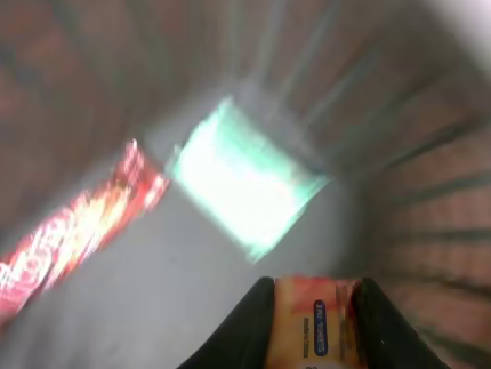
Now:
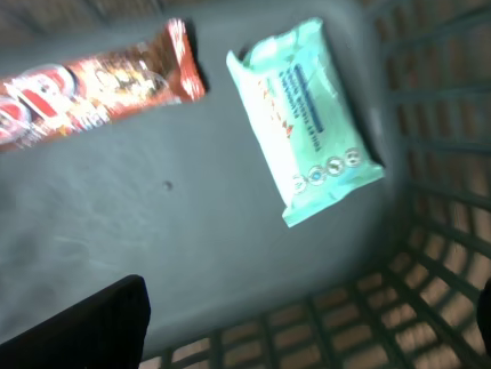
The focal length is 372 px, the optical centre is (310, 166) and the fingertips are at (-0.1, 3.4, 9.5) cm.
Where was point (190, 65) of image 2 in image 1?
[150, 172]
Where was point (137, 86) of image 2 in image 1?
[119, 199]
